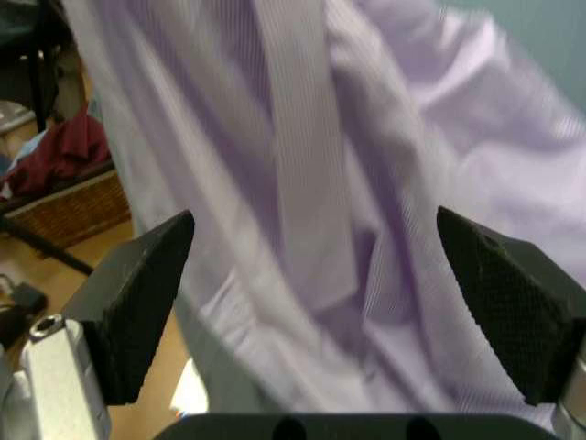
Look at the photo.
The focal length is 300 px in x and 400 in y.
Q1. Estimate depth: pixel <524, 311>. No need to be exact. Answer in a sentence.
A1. I'd estimate 80 millimetres.

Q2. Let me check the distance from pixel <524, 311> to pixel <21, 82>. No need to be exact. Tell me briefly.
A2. Somewhere around 1502 millimetres.

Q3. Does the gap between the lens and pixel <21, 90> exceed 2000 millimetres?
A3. no

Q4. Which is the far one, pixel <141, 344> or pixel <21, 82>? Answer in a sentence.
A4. Pixel <21, 82> is further away.

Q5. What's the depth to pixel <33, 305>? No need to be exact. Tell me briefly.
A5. Close to 819 millimetres.

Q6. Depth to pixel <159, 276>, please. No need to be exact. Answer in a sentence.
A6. It's roughly 92 millimetres from the lens.

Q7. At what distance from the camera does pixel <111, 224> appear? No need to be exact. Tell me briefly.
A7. 986 millimetres from the camera.

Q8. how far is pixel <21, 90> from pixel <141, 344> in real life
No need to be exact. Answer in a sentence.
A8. The distance is about 1438 millimetres.

